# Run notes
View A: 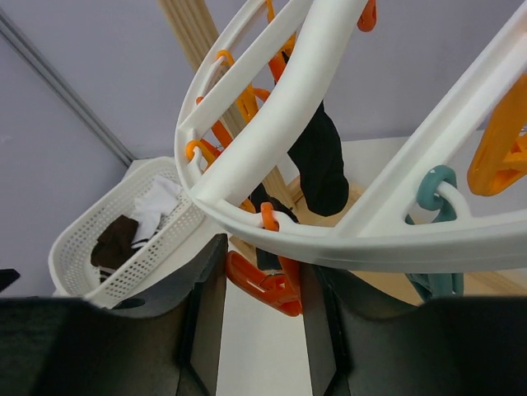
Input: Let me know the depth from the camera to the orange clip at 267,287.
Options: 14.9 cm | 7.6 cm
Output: 14.9 cm
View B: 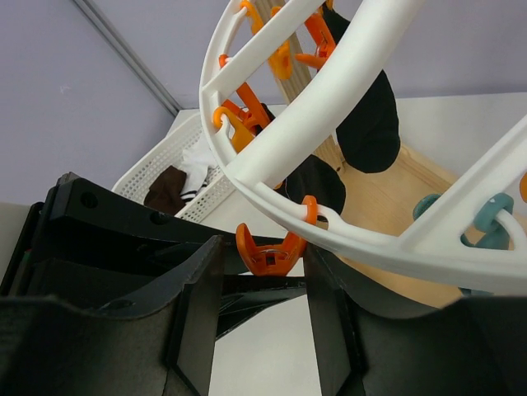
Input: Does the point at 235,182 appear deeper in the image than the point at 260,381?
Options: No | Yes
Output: No
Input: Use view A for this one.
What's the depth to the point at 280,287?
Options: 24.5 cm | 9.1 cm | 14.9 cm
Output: 14.9 cm
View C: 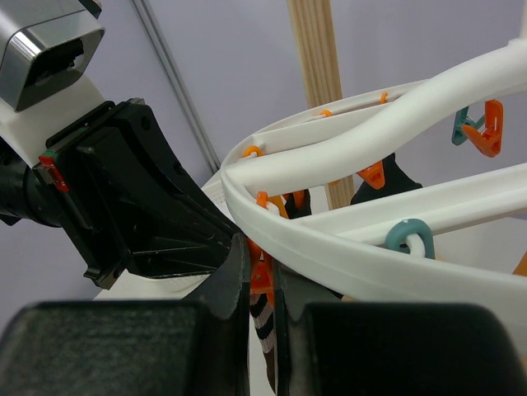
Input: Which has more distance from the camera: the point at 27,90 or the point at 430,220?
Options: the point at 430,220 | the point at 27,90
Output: the point at 27,90
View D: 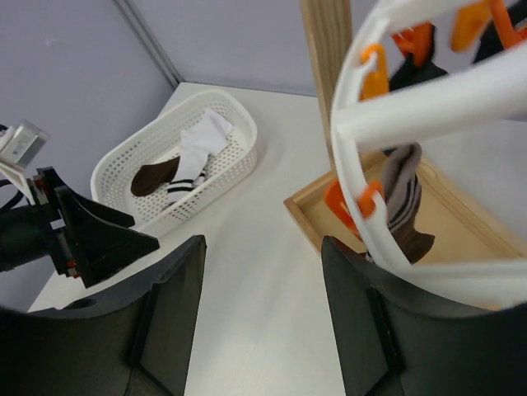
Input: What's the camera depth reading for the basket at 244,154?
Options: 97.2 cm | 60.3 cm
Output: 60.3 cm
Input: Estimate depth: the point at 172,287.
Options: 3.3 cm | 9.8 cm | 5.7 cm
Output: 9.8 cm
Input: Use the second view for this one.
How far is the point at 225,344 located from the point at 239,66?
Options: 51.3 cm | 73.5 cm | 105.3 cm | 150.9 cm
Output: 51.3 cm
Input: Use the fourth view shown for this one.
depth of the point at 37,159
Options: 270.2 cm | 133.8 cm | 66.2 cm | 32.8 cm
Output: 66.2 cm
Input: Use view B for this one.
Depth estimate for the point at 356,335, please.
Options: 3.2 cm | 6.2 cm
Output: 6.2 cm
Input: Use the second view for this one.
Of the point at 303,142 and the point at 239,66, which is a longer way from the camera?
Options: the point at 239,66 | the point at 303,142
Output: the point at 239,66
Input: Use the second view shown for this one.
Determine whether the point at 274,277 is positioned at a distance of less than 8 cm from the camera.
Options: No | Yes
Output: No
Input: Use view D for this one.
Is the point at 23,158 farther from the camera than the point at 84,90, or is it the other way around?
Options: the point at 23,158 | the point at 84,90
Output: the point at 84,90
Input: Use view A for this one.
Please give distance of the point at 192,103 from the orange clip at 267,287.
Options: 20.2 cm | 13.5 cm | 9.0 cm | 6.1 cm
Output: 13.5 cm
